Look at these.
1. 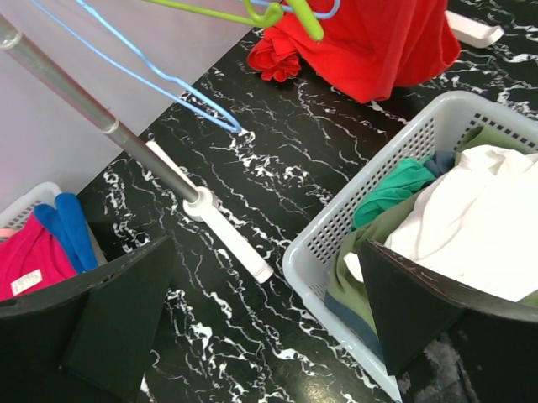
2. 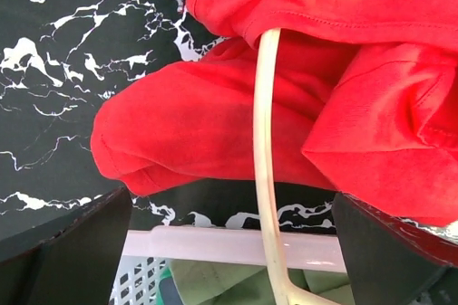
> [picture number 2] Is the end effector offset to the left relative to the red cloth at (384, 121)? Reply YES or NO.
YES.
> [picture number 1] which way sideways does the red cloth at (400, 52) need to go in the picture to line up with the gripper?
Left.
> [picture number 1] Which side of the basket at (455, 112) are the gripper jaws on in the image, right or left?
Left.
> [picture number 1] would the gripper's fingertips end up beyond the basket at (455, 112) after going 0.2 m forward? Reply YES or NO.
NO.
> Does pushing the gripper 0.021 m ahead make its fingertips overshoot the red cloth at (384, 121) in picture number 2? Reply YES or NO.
NO.
